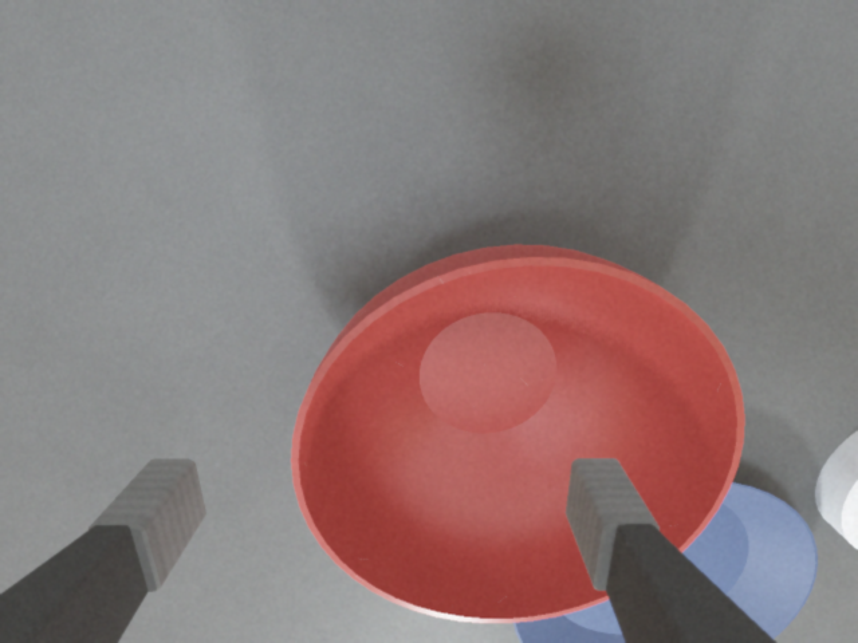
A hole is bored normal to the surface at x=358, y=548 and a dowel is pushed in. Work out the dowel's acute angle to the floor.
4 deg

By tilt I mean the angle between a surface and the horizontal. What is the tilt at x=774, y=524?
39 deg

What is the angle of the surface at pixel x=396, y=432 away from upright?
49 deg

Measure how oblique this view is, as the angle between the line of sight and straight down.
23 deg

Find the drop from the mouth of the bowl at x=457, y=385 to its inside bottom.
6.7 cm

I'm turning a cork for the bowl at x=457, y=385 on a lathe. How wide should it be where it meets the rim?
14.6 cm

